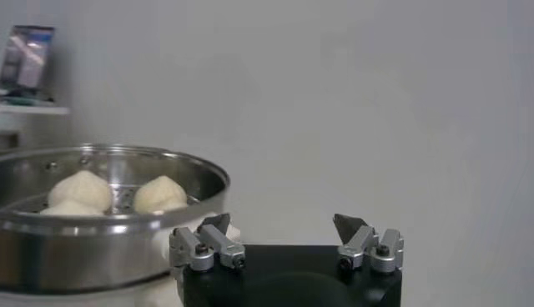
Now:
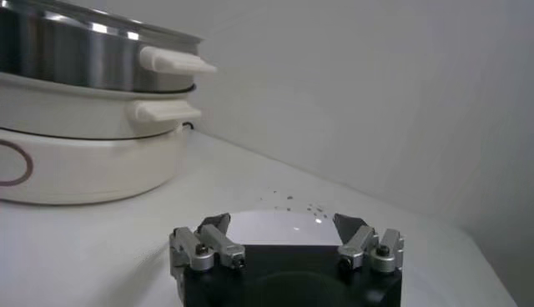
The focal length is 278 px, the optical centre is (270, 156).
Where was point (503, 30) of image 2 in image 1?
out of view
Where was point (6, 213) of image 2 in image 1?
out of view
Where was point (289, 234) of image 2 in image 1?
out of view
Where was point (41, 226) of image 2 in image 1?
out of view
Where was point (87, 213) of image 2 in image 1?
out of view
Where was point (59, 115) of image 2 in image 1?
out of view
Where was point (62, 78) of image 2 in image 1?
[67, 285]
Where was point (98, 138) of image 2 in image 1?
out of view
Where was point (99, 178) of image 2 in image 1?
out of view
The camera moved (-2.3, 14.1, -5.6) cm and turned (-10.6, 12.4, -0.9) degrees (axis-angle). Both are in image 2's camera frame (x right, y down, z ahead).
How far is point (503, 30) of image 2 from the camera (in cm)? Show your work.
Same point in image 1: out of view, so can't triangulate
Depth ≈ 43.3 cm
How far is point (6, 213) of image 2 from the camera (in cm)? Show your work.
Same point in image 1: out of view, so can't triangulate
Depth ≈ 29.7 cm
